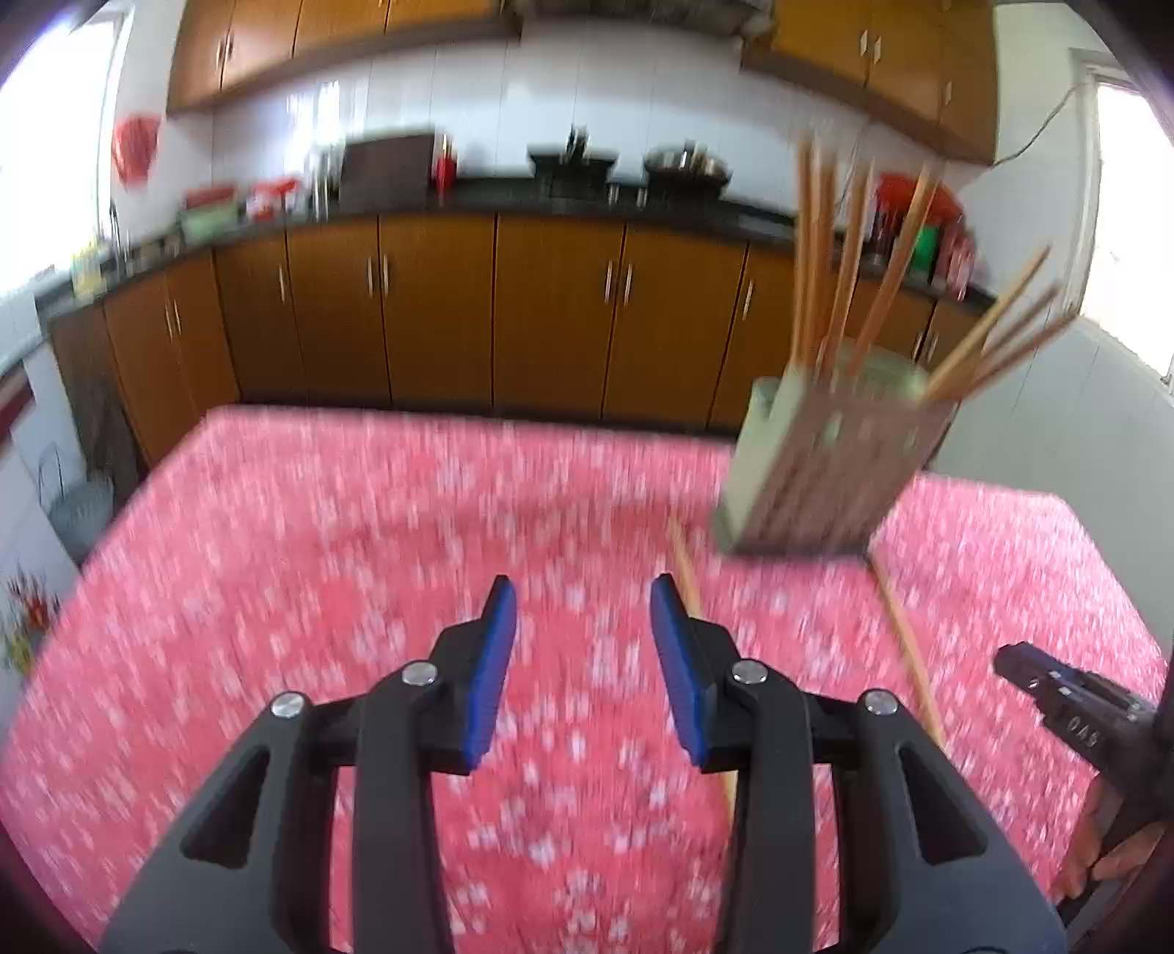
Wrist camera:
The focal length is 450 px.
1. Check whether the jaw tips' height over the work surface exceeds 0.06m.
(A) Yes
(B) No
A
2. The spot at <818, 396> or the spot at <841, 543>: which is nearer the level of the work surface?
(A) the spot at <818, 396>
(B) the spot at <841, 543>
B
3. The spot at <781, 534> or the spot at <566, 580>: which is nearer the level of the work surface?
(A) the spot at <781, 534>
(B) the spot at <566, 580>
B
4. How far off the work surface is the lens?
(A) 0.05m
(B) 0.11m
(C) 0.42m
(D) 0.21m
D
